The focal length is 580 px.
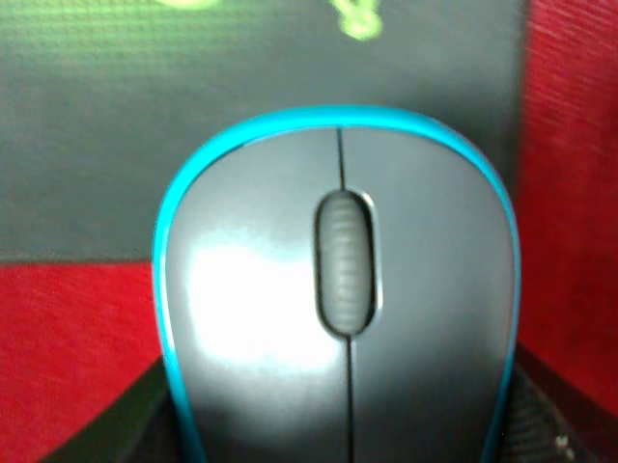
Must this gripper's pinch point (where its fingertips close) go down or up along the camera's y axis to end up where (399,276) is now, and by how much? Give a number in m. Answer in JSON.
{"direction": "up", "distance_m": 0.024}

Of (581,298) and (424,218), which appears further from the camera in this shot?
(581,298)

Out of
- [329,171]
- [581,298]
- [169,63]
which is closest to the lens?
[329,171]

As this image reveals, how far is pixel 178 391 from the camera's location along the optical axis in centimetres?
9.3

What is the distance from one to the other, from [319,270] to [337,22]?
0.363ft

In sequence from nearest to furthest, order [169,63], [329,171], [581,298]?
[329,171] < [169,63] < [581,298]

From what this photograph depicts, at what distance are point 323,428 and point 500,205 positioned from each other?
0.144 ft

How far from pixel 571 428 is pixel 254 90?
13.1 cm

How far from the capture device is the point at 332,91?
0.18m

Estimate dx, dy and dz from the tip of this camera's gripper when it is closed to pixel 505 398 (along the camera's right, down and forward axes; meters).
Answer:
(0.030, -0.002, -0.022)

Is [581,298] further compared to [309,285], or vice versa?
[581,298]

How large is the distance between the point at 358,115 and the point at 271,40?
9.8 centimetres

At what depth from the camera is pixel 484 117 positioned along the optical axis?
18.5cm

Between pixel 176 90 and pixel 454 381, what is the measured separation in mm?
127

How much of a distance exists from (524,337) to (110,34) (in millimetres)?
171

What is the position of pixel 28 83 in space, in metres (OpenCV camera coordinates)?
(-0.085, -0.045, 0.177)

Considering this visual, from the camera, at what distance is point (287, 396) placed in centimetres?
8.7

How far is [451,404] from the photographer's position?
9.1cm

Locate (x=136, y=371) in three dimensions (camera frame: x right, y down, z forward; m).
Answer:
(-0.065, 0.050, 0.214)

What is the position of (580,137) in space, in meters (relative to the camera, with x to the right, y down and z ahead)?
(0.085, -0.031, 0.189)

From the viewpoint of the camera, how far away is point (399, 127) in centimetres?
8.7

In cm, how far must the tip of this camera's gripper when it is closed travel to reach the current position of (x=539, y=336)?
11.9

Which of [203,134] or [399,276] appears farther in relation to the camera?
[203,134]

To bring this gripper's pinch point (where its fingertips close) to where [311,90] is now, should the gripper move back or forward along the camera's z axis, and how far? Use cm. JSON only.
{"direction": "forward", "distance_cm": 5.6}

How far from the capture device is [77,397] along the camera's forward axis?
21.7 centimetres

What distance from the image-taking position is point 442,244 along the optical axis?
0.09m

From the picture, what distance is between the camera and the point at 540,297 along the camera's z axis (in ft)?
0.68
